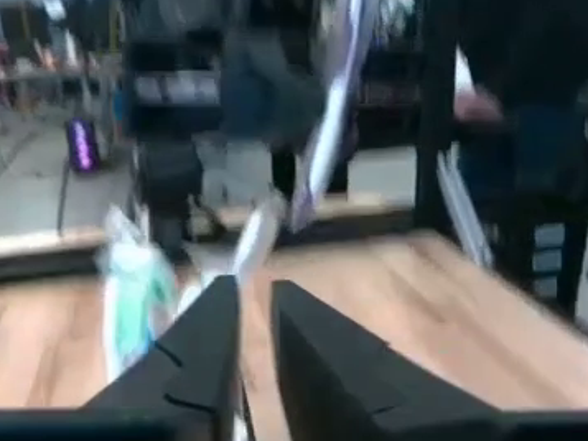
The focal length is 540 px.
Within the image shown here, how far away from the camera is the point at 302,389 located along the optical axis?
8.4 centimetres

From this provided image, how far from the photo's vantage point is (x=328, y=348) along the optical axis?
0.077 m

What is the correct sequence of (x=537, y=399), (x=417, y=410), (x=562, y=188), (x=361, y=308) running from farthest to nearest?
(x=562, y=188)
(x=361, y=308)
(x=537, y=399)
(x=417, y=410)

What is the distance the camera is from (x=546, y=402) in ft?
1.632

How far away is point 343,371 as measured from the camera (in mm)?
70

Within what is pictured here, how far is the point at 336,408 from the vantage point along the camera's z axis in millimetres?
71

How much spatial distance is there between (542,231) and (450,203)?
0.186 m

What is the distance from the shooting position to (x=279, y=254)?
0.819m

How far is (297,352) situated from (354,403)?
0.023 m

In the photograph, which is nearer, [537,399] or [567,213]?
[537,399]

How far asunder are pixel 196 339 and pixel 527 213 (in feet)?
2.843

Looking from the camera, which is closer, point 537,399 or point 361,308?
point 537,399

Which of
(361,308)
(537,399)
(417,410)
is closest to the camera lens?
(417,410)

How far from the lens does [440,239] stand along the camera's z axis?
2.718 feet

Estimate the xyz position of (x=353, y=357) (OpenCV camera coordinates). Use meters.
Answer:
(0.008, 0.018, 0.074)

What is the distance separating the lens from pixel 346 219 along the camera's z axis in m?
0.847

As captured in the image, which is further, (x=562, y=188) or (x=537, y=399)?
(x=562, y=188)

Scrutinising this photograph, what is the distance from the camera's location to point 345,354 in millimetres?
75

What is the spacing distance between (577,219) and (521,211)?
0.082m

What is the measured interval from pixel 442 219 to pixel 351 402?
0.769 metres

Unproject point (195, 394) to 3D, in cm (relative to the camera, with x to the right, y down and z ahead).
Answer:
(-1.1, 2.0, 6.1)

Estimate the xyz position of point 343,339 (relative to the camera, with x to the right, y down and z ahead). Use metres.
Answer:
(0.007, 0.017, 0.080)

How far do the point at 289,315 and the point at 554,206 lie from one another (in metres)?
0.875
